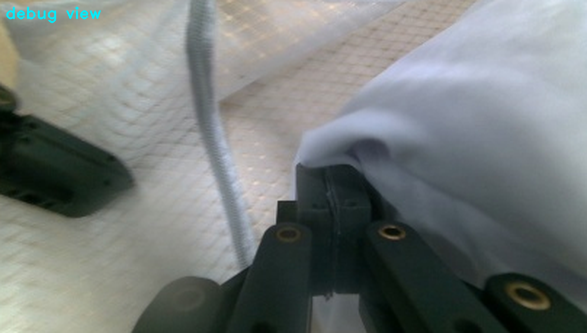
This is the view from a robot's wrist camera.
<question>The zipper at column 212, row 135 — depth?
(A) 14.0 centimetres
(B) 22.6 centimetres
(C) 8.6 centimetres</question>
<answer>A</answer>
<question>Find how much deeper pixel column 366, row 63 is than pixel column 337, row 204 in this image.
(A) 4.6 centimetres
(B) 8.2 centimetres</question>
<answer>B</answer>
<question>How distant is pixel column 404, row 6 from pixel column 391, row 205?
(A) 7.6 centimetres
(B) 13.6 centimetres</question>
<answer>B</answer>
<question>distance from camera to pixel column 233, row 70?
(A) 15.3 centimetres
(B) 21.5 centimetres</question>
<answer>A</answer>
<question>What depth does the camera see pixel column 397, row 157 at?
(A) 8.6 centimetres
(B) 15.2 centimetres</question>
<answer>A</answer>
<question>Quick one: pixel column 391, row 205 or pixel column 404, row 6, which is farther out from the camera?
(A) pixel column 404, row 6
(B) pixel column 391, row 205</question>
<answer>A</answer>
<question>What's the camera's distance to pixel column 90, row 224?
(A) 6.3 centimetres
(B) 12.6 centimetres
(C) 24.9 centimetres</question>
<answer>B</answer>
